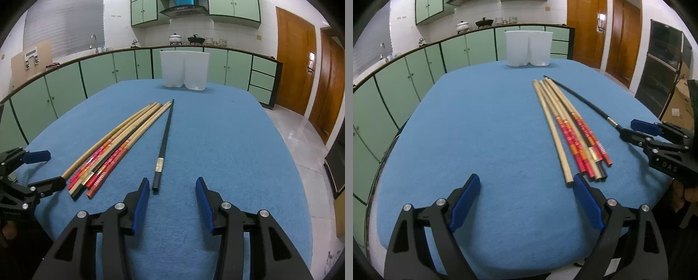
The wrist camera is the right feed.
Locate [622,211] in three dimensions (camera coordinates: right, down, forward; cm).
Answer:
(6.0, 4.4, 5.7)

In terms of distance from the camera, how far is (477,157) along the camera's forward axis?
0.140m

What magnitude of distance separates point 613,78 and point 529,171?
276.8cm

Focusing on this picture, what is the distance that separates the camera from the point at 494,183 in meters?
0.119

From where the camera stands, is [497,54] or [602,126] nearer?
[602,126]

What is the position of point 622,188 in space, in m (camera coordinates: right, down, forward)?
(0.103, 0.050, 0.108)

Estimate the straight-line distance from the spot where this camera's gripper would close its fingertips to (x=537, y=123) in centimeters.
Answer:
7.7

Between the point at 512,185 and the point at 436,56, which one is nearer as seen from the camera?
the point at 512,185

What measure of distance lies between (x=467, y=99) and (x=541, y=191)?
0.713 feet

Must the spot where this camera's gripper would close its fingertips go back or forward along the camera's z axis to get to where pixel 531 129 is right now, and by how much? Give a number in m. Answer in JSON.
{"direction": "forward", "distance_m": 0.040}

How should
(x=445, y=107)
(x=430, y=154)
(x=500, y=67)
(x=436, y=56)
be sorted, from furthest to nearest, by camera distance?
(x=436, y=56) → (x=500, y=67) → (x=445, y=107) → (x=430, y=154)

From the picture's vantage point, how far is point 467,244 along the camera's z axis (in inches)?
3.03

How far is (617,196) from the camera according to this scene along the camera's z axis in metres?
0.102

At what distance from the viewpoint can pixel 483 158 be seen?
14.0cm

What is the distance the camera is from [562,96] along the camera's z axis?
0.736 feet

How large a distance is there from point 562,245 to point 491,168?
0.328 feet

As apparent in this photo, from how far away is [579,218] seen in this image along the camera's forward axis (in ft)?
0.308

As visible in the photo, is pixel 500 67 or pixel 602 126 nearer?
pixel 602 126

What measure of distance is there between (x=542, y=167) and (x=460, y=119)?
5.84 inches

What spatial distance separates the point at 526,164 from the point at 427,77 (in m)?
1.985

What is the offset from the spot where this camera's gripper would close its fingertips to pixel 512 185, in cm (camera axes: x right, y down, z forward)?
(-1.3, 0.7, -1.3)

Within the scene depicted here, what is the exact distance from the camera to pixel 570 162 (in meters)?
0.134

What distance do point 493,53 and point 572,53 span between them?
1.238 meters

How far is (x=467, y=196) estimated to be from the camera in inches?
3.40

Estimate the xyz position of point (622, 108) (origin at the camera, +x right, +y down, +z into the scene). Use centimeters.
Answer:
(19.6, -6.6, 21.3)

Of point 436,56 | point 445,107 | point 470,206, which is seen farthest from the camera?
point 436,56

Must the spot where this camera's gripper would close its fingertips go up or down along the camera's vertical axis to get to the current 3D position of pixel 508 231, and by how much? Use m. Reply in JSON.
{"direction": "down", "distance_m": 0.038}
